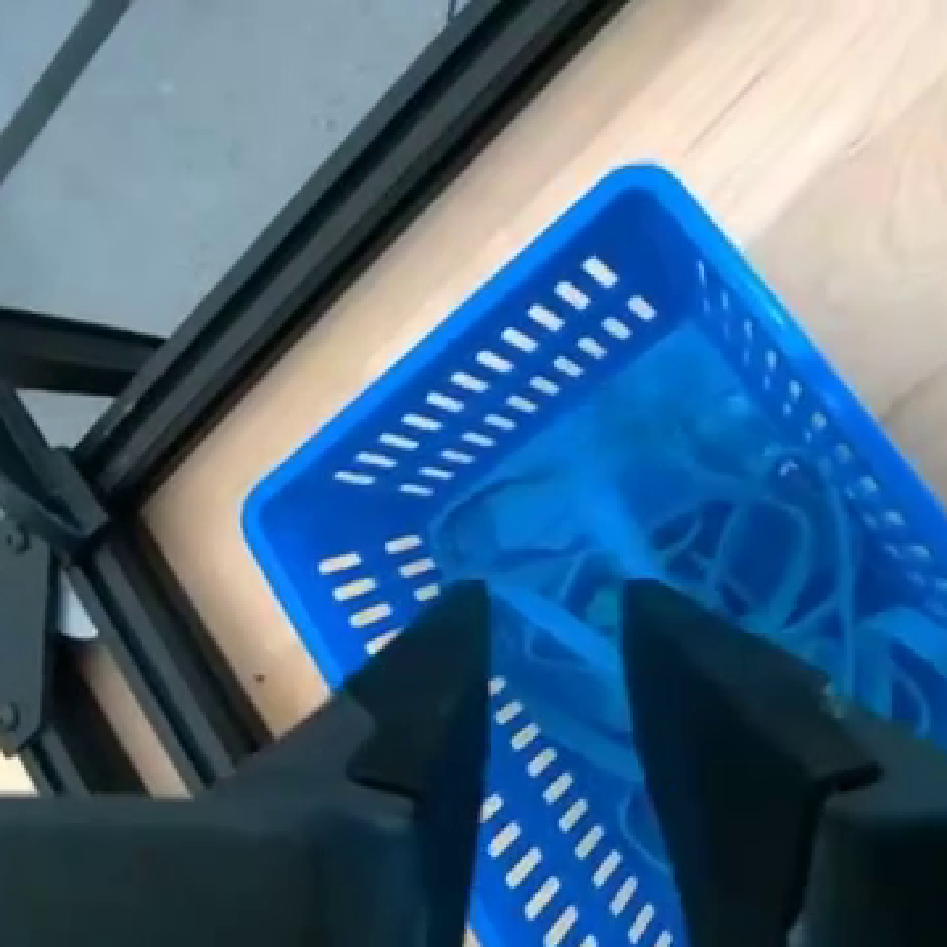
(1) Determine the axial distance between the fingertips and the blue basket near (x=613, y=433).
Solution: about 10.2 cm
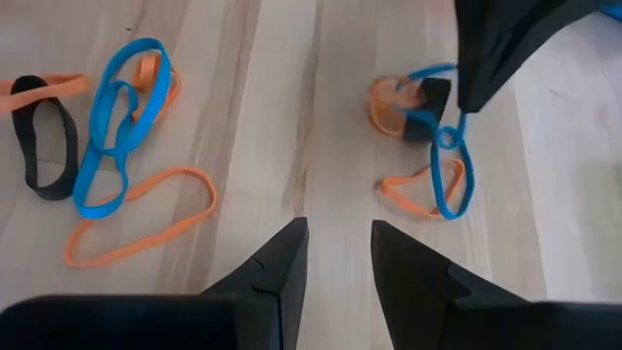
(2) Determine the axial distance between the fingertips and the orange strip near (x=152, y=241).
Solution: about 4.2 cm
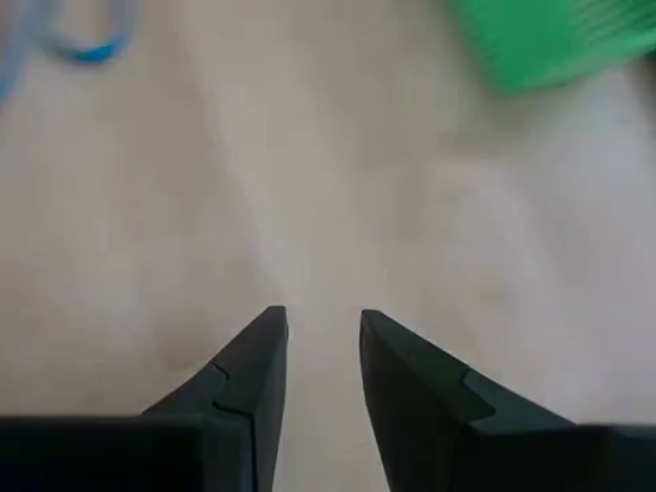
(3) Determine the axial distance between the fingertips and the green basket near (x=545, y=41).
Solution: about 13.3 cm
